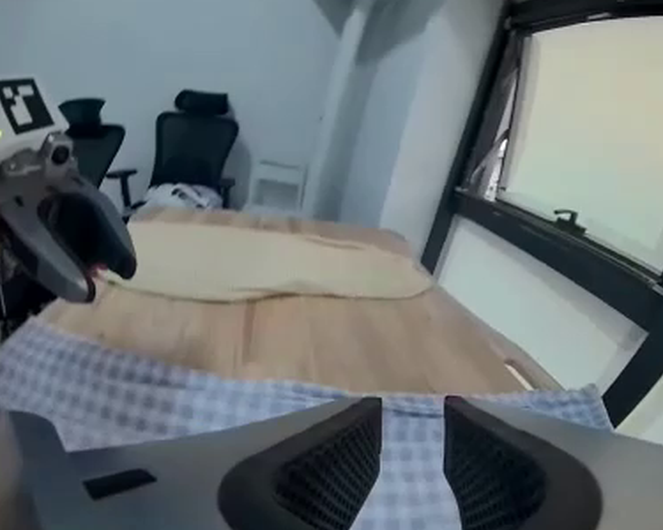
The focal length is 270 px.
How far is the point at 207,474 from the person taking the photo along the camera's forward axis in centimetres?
5.7

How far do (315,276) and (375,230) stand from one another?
1.443 feet

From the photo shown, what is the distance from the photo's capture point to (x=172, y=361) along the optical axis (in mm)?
300

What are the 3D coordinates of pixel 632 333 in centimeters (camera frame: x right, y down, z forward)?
(66.5, 16.6, 35.1)

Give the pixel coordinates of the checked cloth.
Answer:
[152, 393]

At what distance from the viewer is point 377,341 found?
381 millimetres

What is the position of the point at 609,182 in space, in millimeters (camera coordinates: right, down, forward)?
(802, -259, 498)

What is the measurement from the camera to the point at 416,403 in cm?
28.3

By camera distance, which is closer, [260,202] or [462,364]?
[462,364]

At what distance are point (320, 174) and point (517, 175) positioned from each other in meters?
1.072

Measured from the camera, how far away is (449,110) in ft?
2.900

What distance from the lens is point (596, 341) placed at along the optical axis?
0.440 m

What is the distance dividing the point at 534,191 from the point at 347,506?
1.116 m

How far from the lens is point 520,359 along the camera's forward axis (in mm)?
366

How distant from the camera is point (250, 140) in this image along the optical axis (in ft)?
5.823

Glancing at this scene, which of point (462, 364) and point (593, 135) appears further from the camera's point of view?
point (593, 135)

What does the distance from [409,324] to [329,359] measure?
161 mm

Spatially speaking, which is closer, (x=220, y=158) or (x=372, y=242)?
(x=372, y=242)
